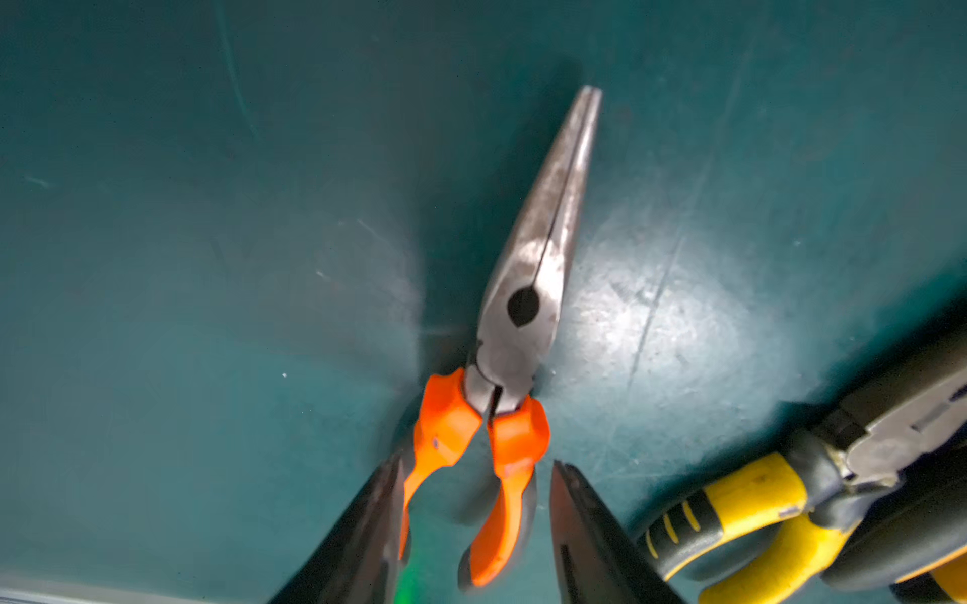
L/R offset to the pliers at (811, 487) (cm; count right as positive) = 10
